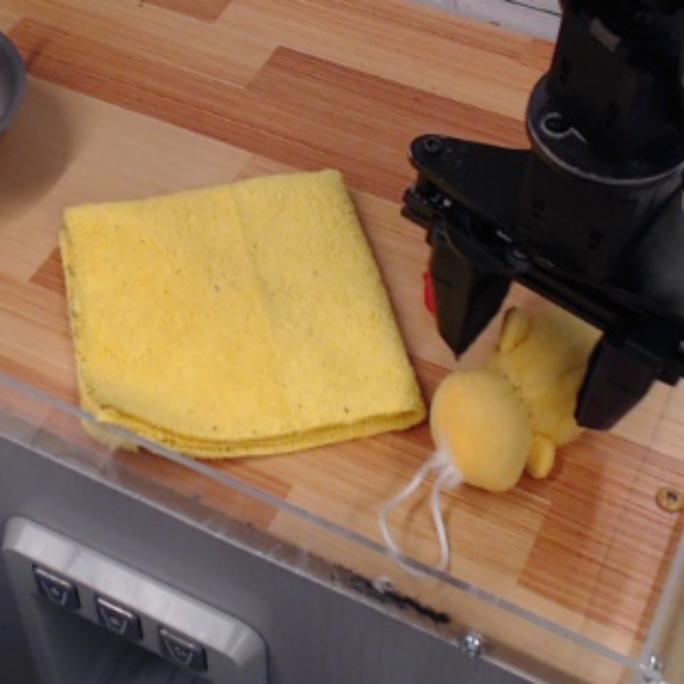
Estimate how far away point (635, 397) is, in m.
0.35
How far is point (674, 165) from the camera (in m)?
0.30
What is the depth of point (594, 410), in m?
0.37
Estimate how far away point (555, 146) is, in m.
0.31
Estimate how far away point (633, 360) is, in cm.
34.2
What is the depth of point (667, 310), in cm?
33.0
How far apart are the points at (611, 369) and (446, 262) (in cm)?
5.3
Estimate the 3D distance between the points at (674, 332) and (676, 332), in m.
0.001
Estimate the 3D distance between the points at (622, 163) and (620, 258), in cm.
4.1
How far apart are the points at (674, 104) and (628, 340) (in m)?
0.08
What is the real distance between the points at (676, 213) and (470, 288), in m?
0.06
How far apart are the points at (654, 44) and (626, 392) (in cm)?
11.4
